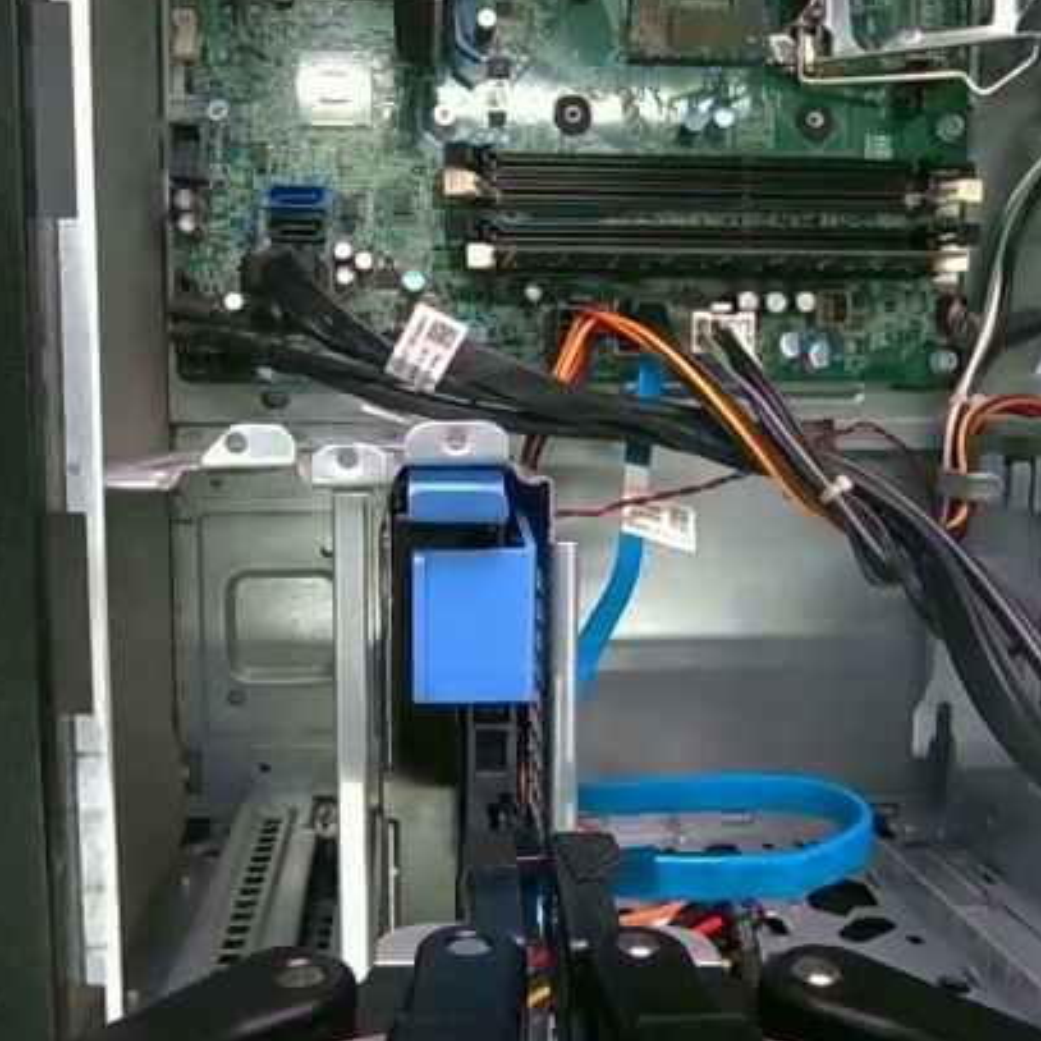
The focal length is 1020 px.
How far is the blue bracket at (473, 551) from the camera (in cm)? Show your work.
Real span ≈ 4.0 cm
Endpoints: (473, 469), (473, 702)
Span in pixels = 702 − 469 = 233 px
Depth = focal length × real span / span in pixels = 1020 × 4.0 / 233 = 17.5 cm
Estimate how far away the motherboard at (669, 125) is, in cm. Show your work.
Real span ≈ 24.3 cm
Endpoints: (167, 125), (968, 125)
Span in pixels = 968 − 167 = 801 px
Depth = focal length × real span / span in pixels = 1020 × 24.3 / 801 = 30.9 cm
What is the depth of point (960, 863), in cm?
31.6
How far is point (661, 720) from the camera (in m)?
0.341
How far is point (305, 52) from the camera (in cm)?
29.9
